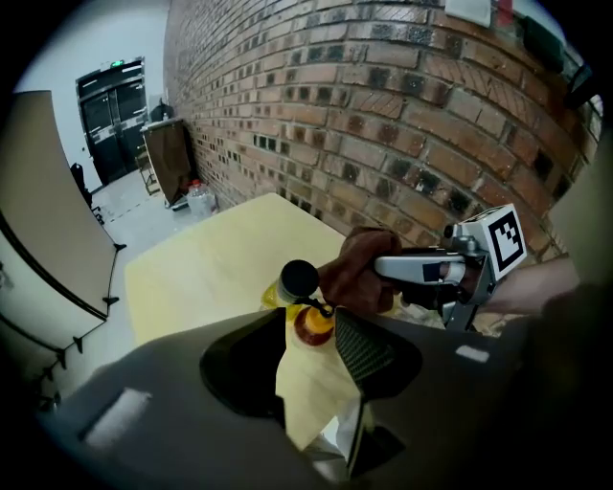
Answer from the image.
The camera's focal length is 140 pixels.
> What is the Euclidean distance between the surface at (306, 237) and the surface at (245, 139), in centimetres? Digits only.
56.2
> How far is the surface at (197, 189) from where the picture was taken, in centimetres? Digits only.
111.3
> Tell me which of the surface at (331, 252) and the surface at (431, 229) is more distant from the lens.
surface at (331, 252)
